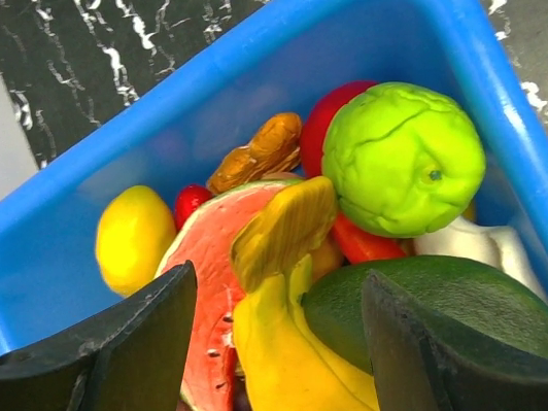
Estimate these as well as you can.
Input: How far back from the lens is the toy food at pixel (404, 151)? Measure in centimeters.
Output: 16.1
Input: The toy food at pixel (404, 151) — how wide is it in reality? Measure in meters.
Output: 0.057
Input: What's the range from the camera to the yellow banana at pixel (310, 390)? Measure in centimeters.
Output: 17.4
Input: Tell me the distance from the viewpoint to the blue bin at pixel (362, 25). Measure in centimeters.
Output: 19.2
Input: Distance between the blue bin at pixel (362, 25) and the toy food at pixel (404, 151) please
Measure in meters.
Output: 0.068
